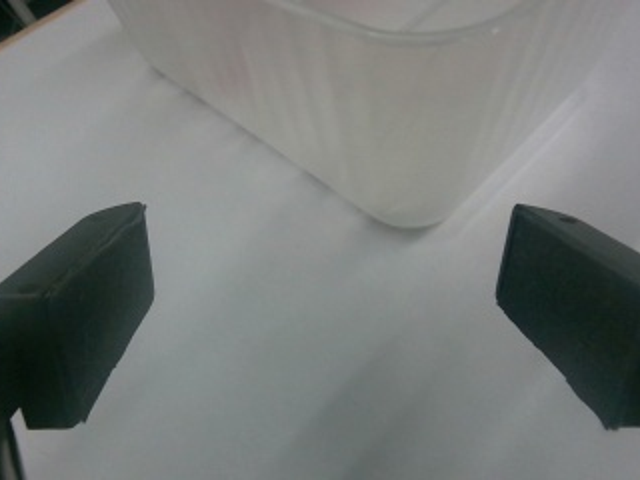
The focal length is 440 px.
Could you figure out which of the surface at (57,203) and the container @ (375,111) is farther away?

surface at (57,203)

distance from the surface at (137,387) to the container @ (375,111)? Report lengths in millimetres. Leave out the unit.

123

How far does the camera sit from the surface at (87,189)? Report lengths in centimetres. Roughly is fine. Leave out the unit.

21

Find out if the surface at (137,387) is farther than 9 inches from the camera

No

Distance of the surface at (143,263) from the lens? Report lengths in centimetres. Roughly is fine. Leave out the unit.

9

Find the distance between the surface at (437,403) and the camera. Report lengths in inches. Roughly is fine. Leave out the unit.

5

